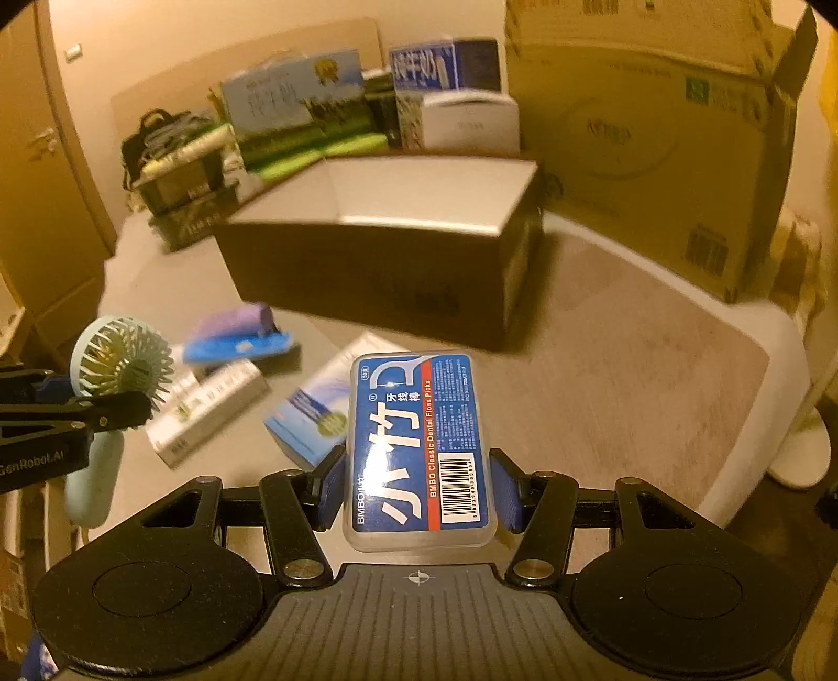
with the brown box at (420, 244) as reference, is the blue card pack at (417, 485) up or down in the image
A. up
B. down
B
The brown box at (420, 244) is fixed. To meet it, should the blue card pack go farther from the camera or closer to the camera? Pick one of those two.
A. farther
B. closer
A
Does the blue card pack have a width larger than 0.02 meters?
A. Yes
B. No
A
